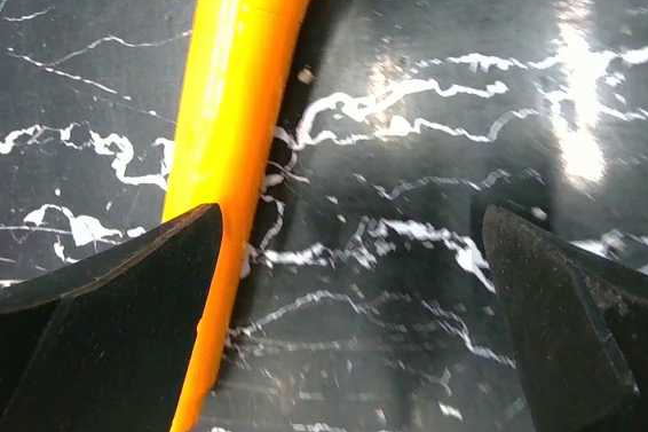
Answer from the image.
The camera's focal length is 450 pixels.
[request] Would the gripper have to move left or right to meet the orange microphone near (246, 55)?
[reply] Left
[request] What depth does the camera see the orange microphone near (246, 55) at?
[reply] Around 14.9cm
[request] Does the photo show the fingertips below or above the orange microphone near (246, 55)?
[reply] Below
